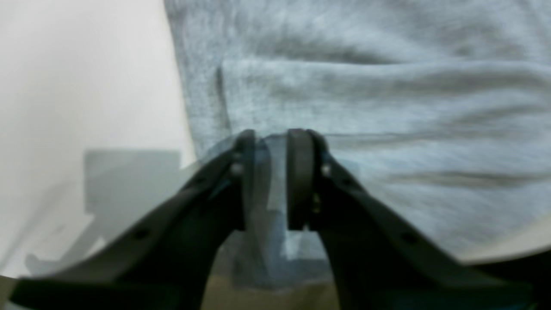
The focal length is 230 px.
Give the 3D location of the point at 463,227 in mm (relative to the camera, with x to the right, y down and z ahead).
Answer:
(142, 54, 179)

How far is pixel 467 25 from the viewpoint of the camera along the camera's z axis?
0.160 metres

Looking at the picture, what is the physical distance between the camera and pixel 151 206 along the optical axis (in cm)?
16.4

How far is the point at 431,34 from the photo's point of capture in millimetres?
161

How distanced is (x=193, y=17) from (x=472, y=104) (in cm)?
20.1

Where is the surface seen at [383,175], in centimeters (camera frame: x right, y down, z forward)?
(7.0, 1.2, 15.9)

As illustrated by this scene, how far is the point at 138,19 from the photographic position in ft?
0.439

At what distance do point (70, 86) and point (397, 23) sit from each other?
21.2cm

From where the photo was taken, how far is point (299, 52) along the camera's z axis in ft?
0.497

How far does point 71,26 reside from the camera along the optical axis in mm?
131

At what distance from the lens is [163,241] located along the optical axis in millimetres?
61

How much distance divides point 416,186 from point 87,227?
23.5 centimetres

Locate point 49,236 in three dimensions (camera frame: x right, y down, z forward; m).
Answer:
(-0.161, 0.055, 0.160)

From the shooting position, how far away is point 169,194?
0.539 feet

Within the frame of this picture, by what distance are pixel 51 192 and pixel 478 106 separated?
305 mm

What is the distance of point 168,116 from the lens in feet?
0.494

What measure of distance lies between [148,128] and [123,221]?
70 millimetres

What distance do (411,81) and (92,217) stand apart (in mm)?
241
